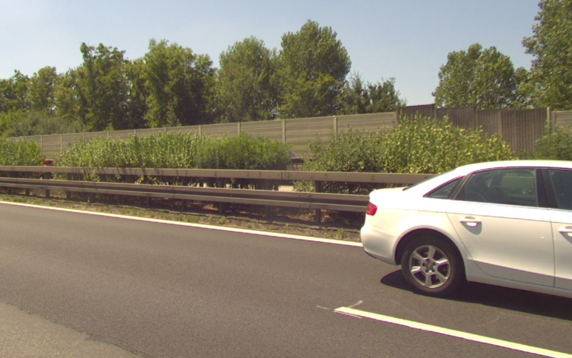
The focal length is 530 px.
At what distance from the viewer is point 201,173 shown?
41.2ft

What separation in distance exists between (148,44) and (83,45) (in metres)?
12.3

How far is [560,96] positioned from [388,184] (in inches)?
1214

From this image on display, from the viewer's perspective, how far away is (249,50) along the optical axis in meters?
51.7

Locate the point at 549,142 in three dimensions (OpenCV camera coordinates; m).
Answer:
(4.47, -0.63, 9.57)

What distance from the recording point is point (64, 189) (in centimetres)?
1560

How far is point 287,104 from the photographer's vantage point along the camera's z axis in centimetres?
4964

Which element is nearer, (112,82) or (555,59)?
(555,59)

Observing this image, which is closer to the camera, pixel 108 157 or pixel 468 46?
pixel 108 157

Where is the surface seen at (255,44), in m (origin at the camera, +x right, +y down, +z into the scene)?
(-3.06, -13.06, 51.72)

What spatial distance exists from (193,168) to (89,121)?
5068 centimetres

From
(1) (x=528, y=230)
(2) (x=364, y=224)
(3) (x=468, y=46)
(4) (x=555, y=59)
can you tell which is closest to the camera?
(1) (x=528, y=230)

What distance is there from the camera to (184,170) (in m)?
12.9

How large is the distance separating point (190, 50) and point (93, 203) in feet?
111

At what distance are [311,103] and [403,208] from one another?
119 feet

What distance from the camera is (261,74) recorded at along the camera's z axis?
45339mm

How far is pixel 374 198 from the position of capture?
20.5 feet

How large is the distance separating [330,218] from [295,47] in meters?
44.4

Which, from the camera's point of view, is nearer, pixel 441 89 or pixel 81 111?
pixel 441 89

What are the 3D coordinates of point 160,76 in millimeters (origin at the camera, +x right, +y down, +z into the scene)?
(-12124, -9629, 49435)

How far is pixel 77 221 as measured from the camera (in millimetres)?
11859

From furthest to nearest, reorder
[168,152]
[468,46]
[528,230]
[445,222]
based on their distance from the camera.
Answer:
[468,46] → [168,152] → [445,222] → [528,230]

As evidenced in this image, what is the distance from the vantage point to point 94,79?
6303 cm
